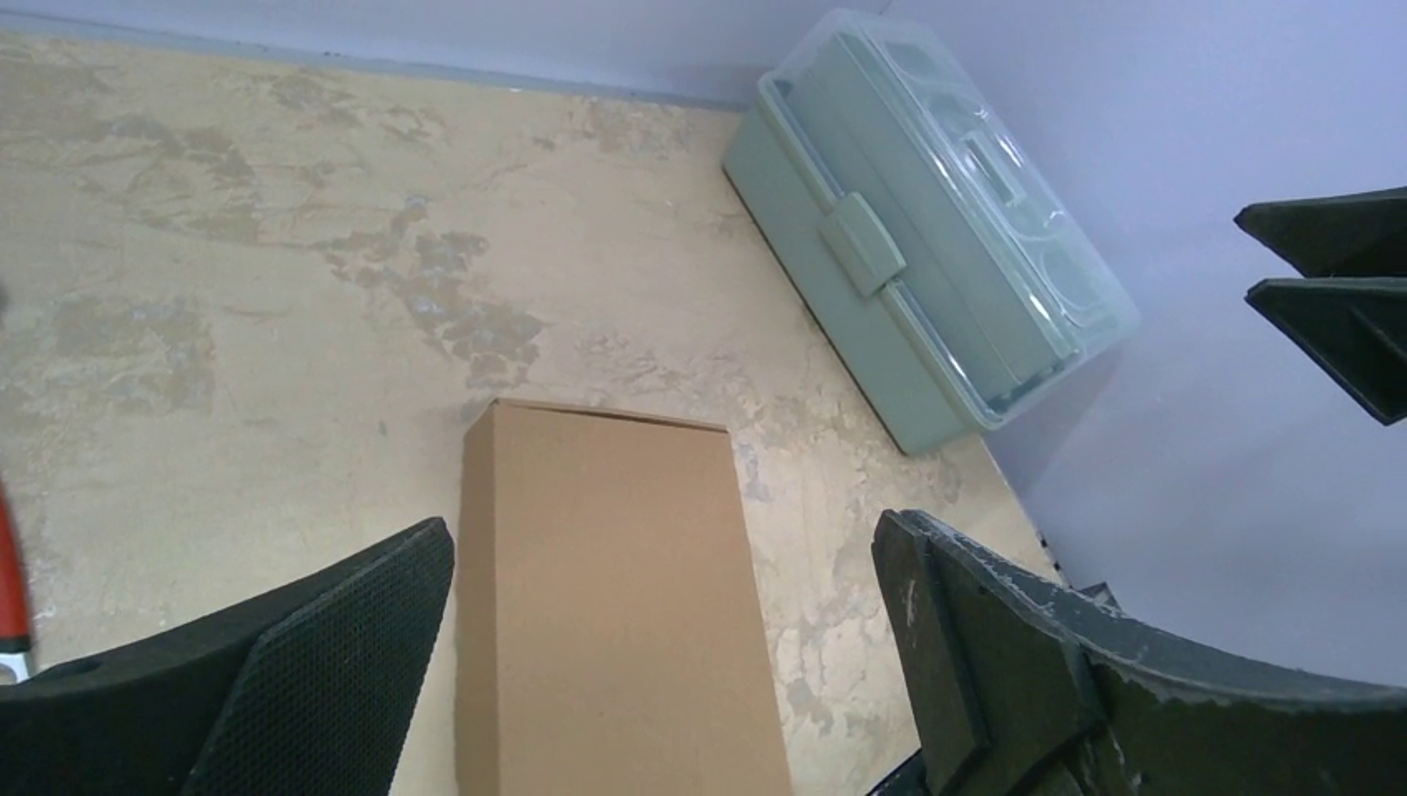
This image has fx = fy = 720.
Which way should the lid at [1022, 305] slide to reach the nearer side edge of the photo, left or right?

right

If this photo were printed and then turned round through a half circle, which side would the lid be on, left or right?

left

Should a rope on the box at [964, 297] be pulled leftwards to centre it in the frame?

yes

